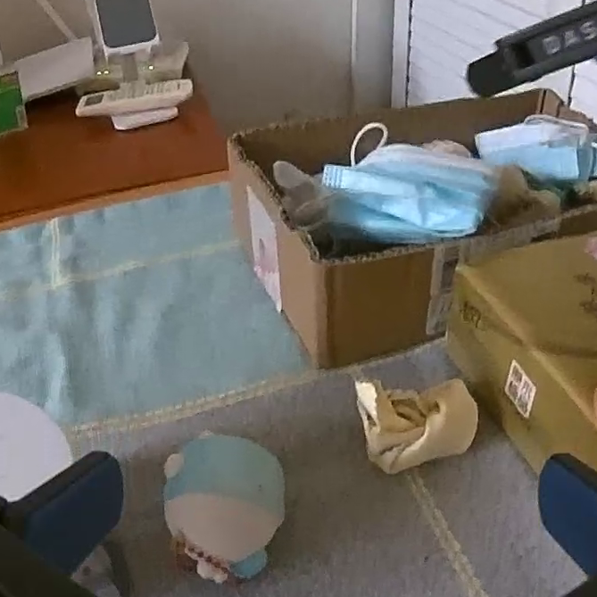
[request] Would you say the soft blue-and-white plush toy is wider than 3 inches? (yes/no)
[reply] no
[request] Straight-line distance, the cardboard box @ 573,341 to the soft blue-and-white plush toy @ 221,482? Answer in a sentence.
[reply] That's roughly 5.7 inches.
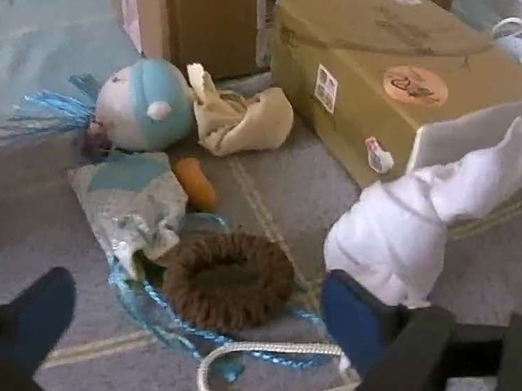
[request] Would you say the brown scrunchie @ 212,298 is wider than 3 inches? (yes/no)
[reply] no
